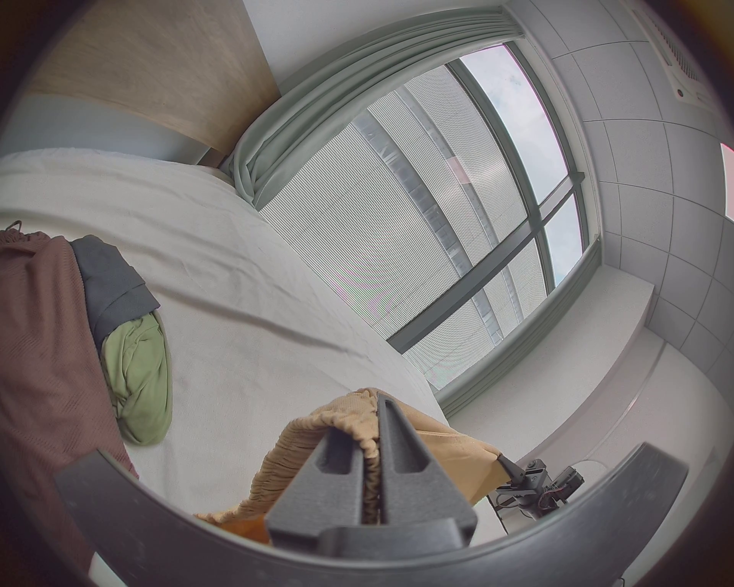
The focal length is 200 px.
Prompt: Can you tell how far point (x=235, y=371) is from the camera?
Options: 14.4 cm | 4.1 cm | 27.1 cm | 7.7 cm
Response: 27.1 cm

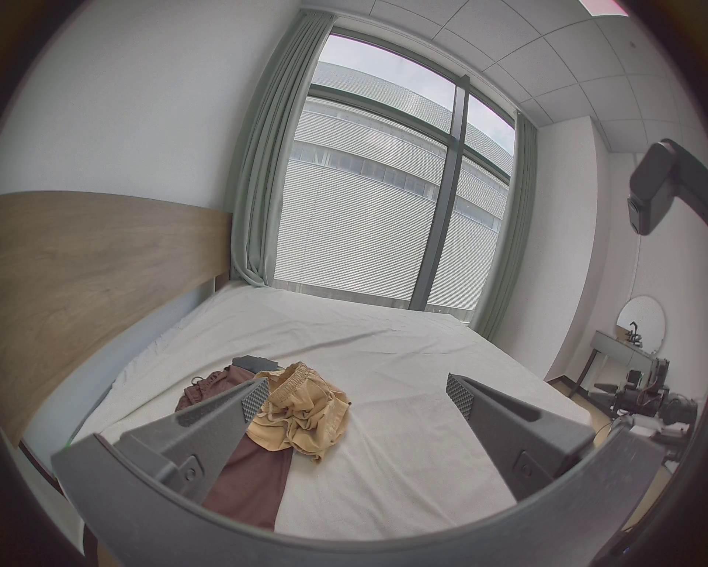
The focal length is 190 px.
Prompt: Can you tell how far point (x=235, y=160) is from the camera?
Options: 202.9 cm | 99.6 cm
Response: 99.6 cm

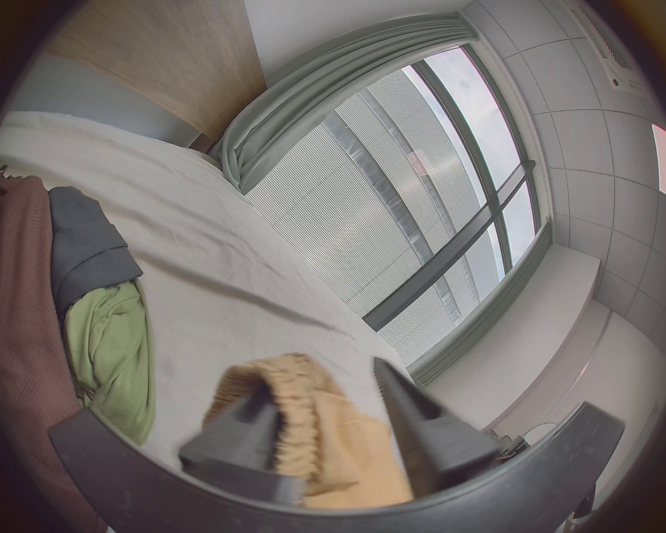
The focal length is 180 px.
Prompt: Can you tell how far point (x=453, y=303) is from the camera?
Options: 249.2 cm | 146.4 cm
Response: 146.4 cm

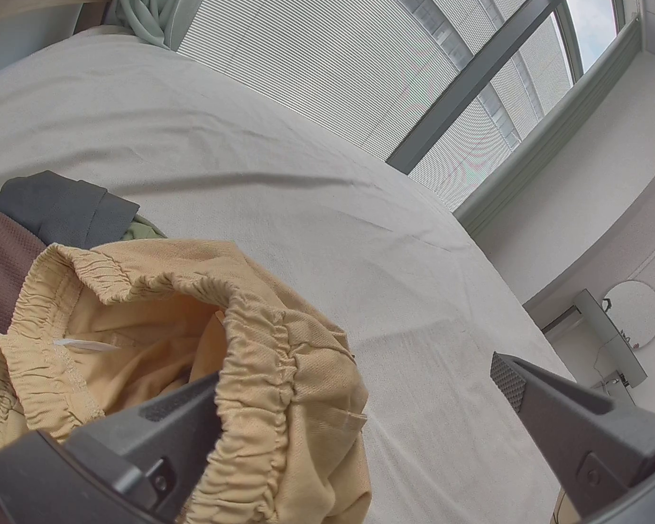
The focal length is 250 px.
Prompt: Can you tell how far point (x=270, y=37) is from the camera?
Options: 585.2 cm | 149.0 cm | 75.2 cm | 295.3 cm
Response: 75.2 cm

